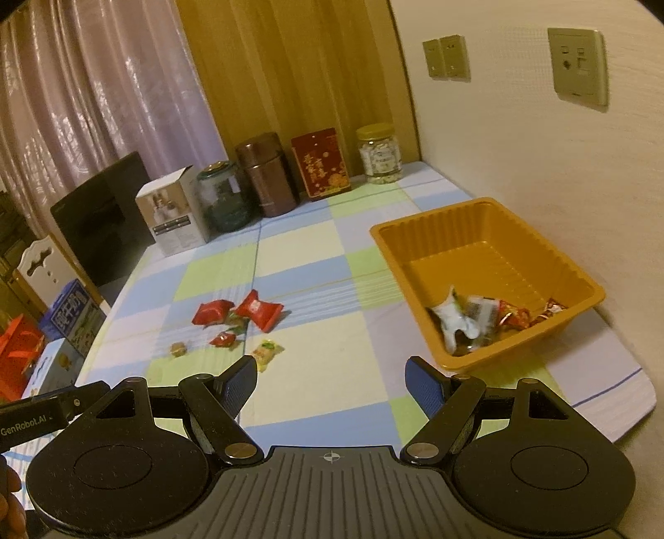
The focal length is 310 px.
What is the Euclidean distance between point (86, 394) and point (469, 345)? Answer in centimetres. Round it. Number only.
34

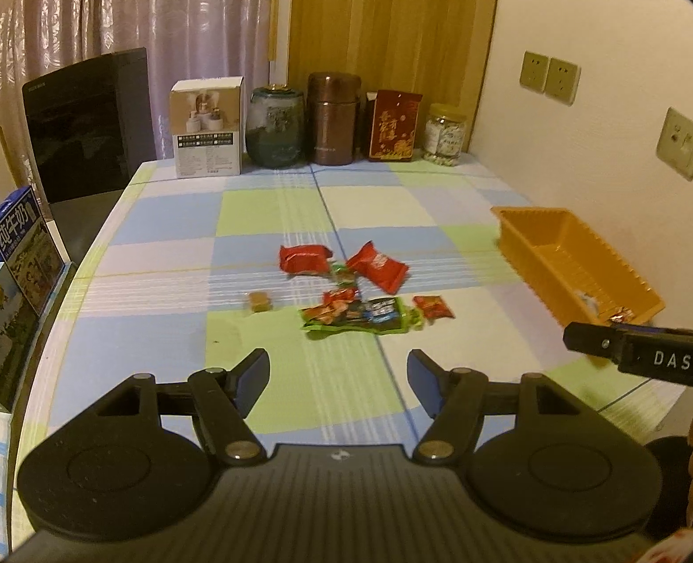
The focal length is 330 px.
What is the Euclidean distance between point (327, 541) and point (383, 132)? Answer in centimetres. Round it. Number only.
72

